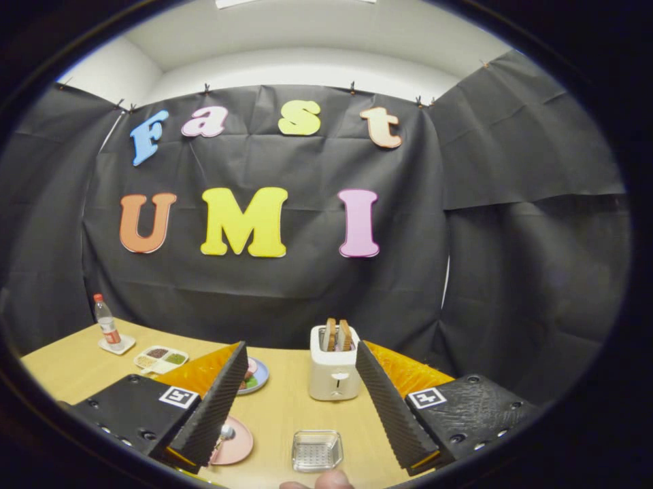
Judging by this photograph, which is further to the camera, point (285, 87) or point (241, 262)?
point (285, 87)

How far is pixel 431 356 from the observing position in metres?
0.821

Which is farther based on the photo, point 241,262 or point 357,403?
point 241,262

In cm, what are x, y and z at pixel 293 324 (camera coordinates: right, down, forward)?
(-12.5, 36.0, 79.5)

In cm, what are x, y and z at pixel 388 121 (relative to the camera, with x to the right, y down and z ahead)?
(33.6, -73.7, 94.3)

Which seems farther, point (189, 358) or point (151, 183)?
point (151, 183)

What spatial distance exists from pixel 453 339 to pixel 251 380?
2.613 feet

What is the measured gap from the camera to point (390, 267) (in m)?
0.885

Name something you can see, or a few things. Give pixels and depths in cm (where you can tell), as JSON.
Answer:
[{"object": "counter", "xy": [283, 407], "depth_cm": 36.2}, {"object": "small white dish", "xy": [116, 346]}]

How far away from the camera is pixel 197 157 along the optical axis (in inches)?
30.18

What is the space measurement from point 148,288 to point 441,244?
50.56 inches

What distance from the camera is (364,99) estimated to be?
95.4 centimetres

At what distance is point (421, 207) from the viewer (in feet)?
2.938

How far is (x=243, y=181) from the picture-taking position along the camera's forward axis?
0.812 meters

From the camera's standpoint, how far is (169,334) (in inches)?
23.70

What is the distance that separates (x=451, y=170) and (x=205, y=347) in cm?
133.1

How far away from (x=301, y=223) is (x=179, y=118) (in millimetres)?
934

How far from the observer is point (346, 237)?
0.861m
